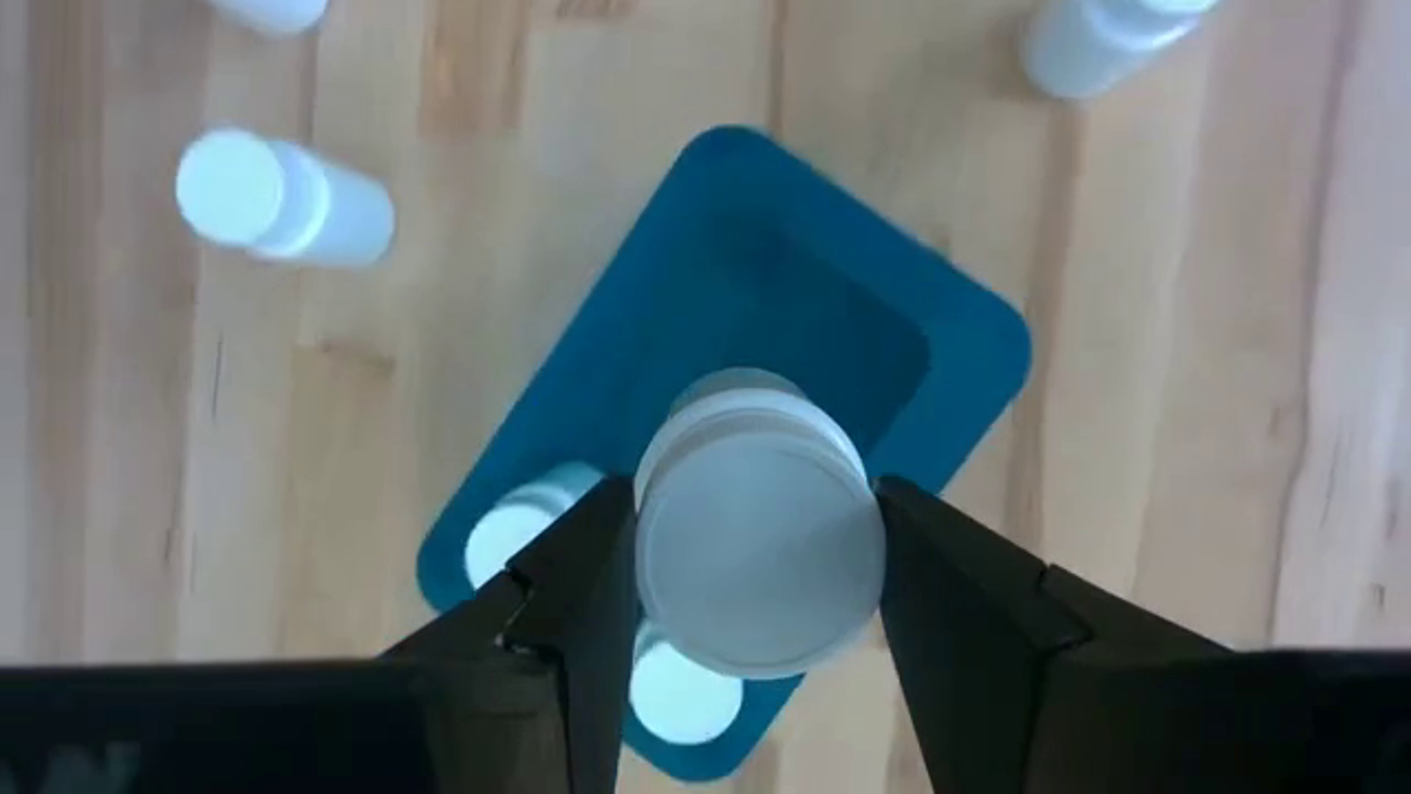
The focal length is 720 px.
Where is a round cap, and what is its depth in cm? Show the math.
Pixel: (232, 173)
Opposite edges: (230, 129), (230, 243)
Size in the image = 243 − 129 = 114 px
Actual size ≈ 3.6 cm
Distance from the camera = focal length × actual size ÷ size in the image = 720 × 3.6 ÷ 114 = 22.7 cm
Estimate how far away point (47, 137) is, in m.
0.299
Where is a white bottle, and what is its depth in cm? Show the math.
Pixel: (276, 201)
Opposite edges: (177, 174), (392, 231)
Size in the image = √((392 − 177)² + (231 − 174)²) = 222 px
Actual size ≈ 7.5 cm
Distance from the camera = focal length × actual size ÷ size in the image = 720 × 7.5 ÷ 222 = 24.3 cm
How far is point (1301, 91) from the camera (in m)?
0.270
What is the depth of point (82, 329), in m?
0.303
